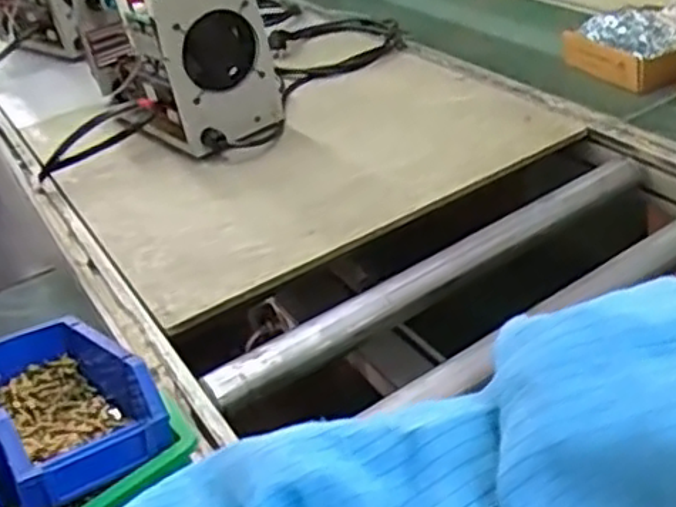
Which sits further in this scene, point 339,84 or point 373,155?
point 339,84

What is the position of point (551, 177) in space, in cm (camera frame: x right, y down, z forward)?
(29.1, -10.4, 106.4)

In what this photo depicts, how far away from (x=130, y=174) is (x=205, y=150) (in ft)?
0.413

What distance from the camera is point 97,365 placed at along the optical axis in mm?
674

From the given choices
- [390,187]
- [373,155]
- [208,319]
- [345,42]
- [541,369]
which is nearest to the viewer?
[541,369]

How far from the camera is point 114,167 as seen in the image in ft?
4.064

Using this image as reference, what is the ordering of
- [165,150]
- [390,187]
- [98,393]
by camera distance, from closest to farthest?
[98,393]
[390,187]
[165,150]

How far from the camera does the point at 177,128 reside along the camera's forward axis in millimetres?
1241

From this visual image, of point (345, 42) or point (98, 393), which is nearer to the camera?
point (98, 393)

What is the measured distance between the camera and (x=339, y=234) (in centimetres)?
95.7

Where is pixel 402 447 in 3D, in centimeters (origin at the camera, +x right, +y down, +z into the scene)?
(2.0, 5.9, 24.8)

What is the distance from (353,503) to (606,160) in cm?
88.9

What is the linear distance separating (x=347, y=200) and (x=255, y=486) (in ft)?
2.602

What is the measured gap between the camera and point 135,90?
1305mm

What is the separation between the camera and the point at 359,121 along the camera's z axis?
124.3cm

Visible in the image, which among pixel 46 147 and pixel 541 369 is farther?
pixel 46 147

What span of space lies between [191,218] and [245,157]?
159 mm

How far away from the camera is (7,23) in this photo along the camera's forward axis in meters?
1.825

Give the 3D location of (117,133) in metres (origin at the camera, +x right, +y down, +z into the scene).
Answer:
(-0.321, -0.180, 1.243)

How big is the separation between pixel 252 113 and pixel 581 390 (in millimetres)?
1028

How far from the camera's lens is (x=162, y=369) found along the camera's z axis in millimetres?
803

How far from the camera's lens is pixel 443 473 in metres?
0.242

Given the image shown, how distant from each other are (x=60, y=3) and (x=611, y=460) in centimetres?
155.5
